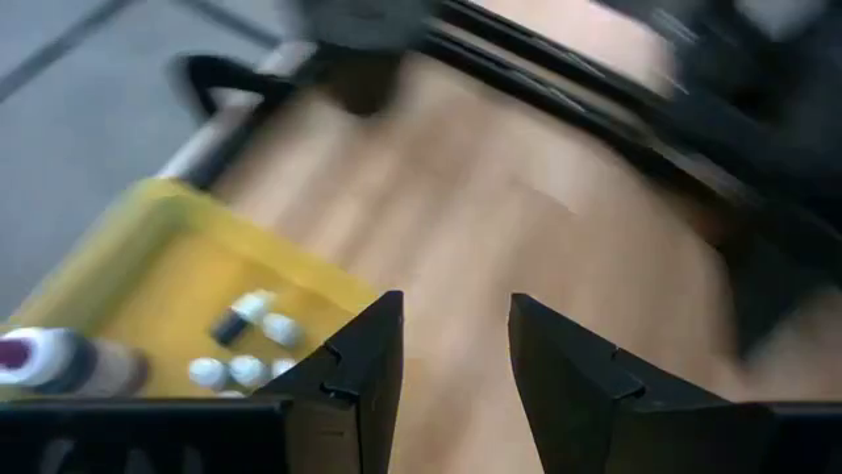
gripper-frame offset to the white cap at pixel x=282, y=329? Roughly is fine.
You'd move 113mm left, 109mm down and 167mm forward.
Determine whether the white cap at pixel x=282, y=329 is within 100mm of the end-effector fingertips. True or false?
false
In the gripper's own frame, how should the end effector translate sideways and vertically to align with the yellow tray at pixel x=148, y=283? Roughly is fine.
Go 216mm left and 82mm down.
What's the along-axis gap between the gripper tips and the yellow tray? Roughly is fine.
Looks like 186mm.
